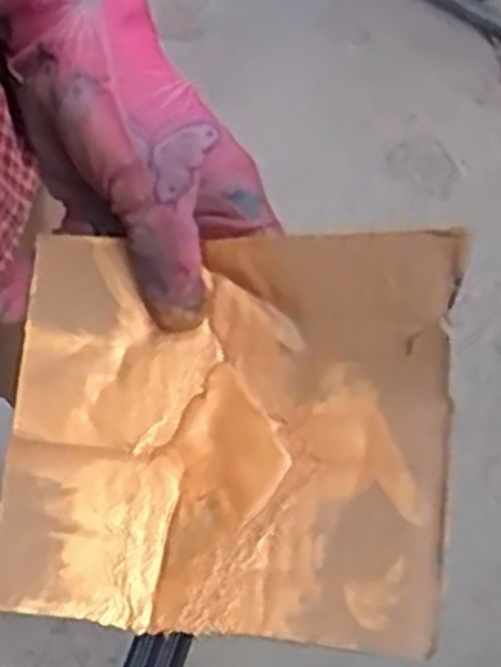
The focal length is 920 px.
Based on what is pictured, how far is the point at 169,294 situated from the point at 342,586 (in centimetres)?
11.7

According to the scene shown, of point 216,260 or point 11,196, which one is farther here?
point 11,196

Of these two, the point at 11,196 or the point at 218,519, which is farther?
the point at 11,196

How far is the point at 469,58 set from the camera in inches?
55.93

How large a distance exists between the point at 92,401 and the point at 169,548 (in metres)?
0.06

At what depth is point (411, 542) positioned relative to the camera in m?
0.30

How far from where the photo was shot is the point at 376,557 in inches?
12.02

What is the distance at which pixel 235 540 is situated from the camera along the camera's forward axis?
1.026ft

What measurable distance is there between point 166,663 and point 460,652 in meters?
0.84

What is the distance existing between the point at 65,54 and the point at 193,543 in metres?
0.17

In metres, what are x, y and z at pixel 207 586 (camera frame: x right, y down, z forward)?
(-0.015, 0.087, 0.306)

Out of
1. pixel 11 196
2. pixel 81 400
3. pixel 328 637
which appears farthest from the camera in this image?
pixel 11 196

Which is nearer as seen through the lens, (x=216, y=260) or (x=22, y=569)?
(x=22, y=569)

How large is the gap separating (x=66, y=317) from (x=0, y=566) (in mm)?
92

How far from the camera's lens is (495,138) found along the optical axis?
4.559ft

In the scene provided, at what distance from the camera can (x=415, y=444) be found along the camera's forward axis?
31.3cm

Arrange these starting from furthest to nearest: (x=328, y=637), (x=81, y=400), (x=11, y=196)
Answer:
(x=11, y=196) → (x=81, y=400) → (x=328, y=637)

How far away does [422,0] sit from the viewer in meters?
1.44

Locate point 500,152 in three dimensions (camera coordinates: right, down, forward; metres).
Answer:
(0.362, -0.260, 1.377)

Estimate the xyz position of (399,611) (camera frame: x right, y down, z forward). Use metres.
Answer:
(0.049, 0.092, 0.297)

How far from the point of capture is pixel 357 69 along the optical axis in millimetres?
1410

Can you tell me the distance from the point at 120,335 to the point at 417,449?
11.3cm

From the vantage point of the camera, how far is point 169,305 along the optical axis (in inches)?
12.79
